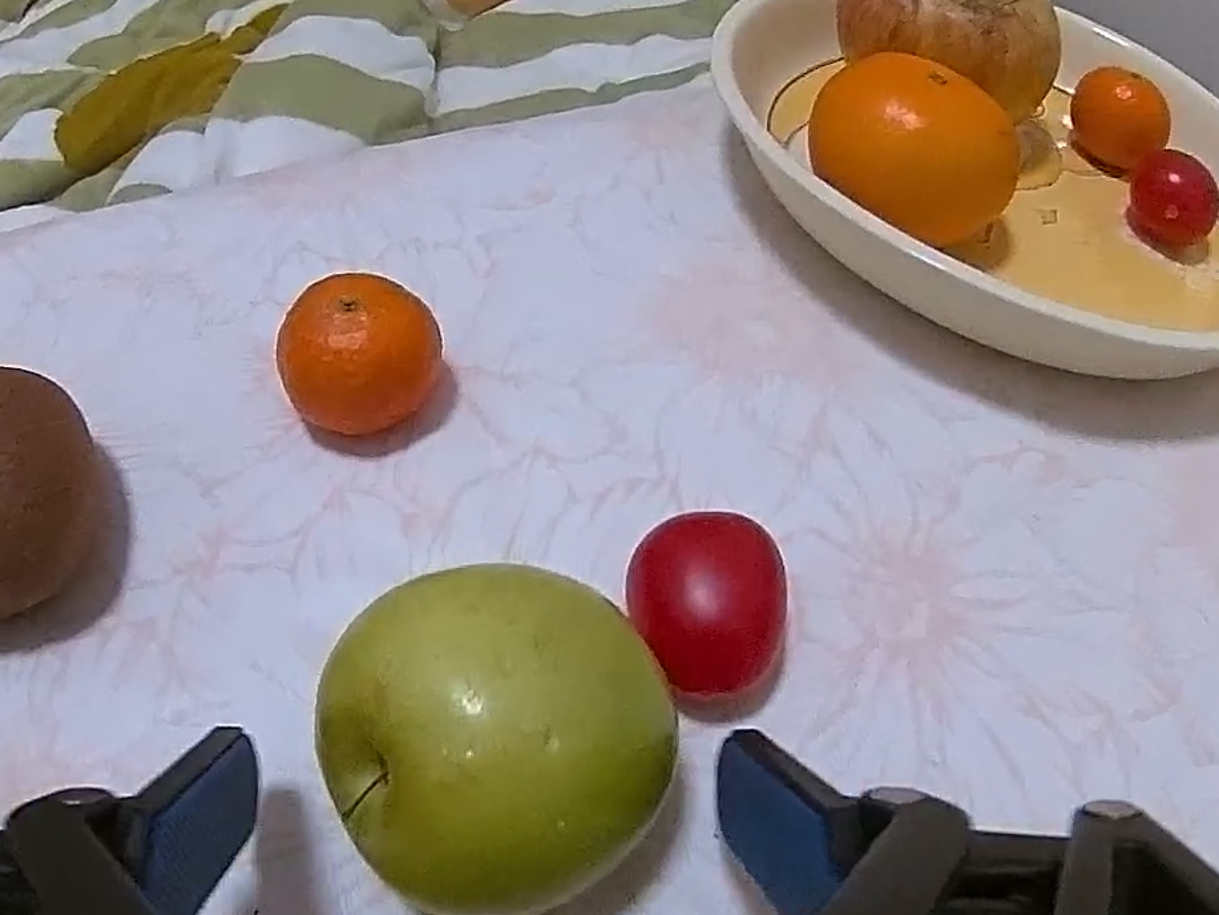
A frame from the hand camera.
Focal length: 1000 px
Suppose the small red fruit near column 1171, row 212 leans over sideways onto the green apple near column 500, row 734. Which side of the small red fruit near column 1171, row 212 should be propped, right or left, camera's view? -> left
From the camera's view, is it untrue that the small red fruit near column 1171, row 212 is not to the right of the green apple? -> yes
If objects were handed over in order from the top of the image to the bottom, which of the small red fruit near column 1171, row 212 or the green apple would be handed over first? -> the small red fruit
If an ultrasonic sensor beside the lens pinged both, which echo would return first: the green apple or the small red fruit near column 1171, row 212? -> the green apple
